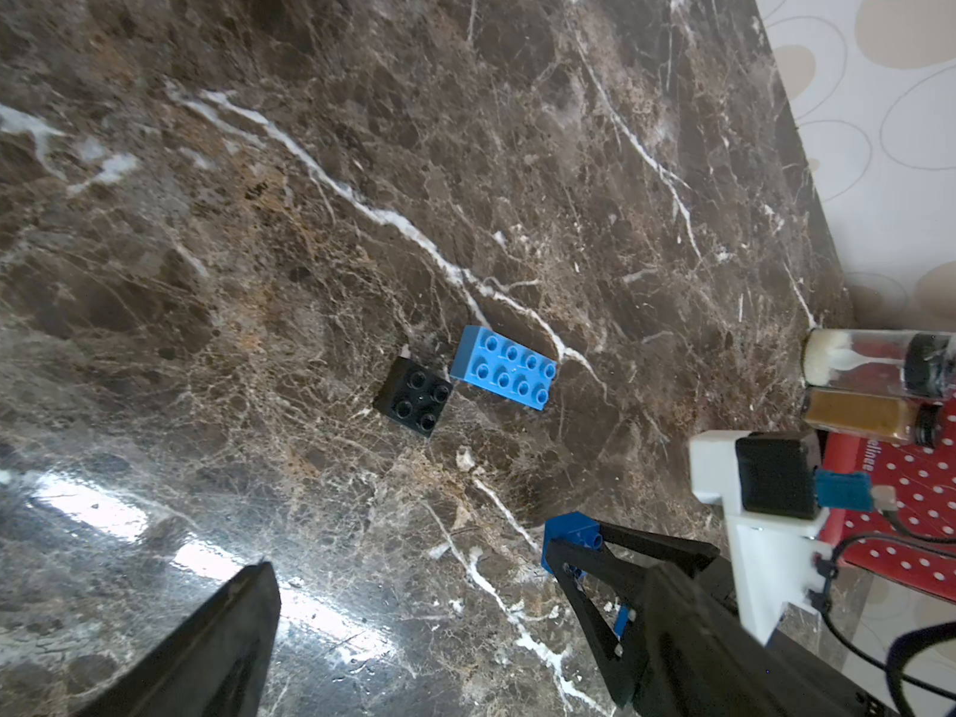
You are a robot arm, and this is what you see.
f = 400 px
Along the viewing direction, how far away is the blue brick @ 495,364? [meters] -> Close to 0.241 m.
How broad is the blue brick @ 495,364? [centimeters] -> Something like 3.1 cm.
